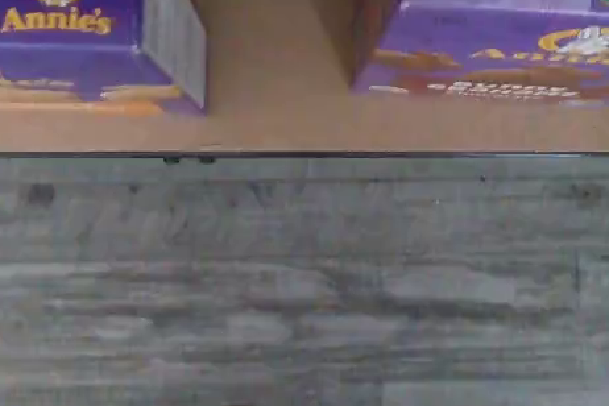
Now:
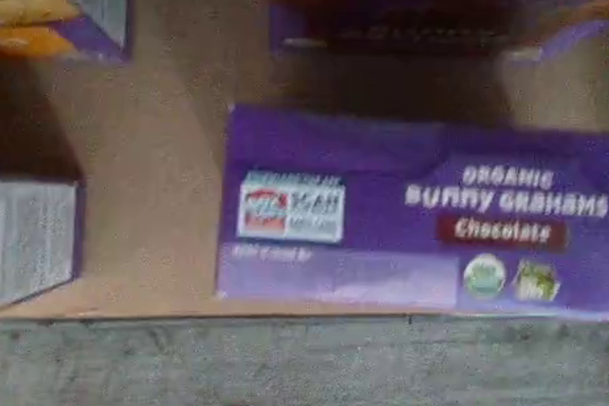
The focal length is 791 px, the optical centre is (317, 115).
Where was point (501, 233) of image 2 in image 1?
out of view
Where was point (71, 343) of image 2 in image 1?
[184, 196]
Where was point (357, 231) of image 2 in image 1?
out of view
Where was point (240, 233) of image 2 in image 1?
out of view
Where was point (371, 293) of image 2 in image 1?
[528, 4]
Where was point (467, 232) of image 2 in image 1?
out of view
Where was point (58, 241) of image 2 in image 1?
[200, 70]
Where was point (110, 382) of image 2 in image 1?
[218, 229]
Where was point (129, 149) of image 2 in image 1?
[247, 8]
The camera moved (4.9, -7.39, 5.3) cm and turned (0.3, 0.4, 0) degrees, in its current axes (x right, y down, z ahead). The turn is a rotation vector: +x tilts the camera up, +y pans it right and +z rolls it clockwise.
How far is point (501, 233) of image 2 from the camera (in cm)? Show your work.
Same point in image 1: out of view, so can't triangulate
Depth by eye ~ 18.7 cm
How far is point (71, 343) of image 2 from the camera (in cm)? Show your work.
Same point in image 1: (184, 196)
Lens distortion: small
Without the rotation = (184, 196) rotated by (-0.3, -0.4, 0) degrees = (178, 200)
Disparity in y = 200 - 343 = -143 px
Pixels from centre = 200 - 115 = 85 px
Depth = (focal length * move down - pixels from centre * move ahead) / disparity = (791 * (-7.39) - 85 * 5.3) / (-143) = (-5845.49 - 450.5) / (-143) = -6295.99 / (-143) = 44.0 cm
